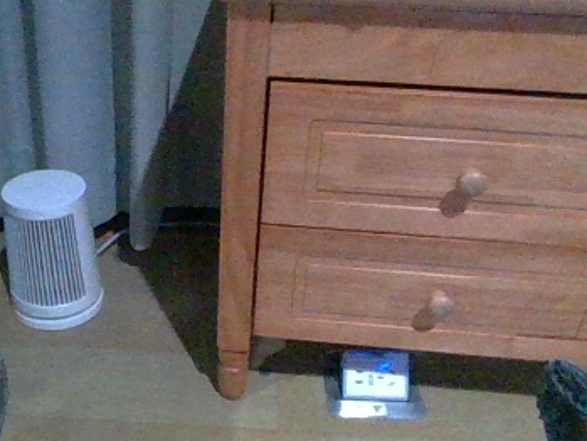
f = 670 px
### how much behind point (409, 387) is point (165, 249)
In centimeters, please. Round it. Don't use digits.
Twenty-three centimetres

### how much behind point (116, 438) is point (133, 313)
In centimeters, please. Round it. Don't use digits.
Nineteen centimetres

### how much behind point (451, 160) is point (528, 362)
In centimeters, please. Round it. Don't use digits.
Twenty-five centimetres

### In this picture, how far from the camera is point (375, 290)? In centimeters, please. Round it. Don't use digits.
Seventy-three centimetres

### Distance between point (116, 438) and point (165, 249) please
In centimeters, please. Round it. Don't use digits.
Thirty-nine centimetres

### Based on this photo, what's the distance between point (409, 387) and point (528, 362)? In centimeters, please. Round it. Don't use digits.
Seventeen centimetres

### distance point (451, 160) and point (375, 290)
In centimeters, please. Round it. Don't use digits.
Sixteen centimetres

